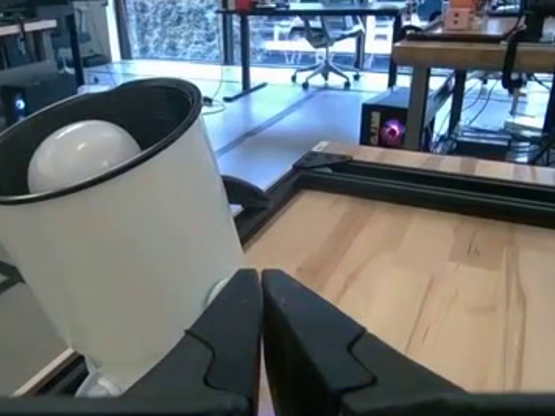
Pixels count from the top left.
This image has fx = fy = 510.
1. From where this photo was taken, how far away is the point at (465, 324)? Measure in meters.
Around 0.399 m
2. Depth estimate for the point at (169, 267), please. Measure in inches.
Around 8.0 in
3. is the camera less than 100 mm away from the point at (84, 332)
No
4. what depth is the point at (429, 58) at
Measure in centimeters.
Around 174.0 cm
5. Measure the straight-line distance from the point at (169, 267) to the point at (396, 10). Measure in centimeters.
Around 416.2 cm
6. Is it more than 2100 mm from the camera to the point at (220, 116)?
Yes
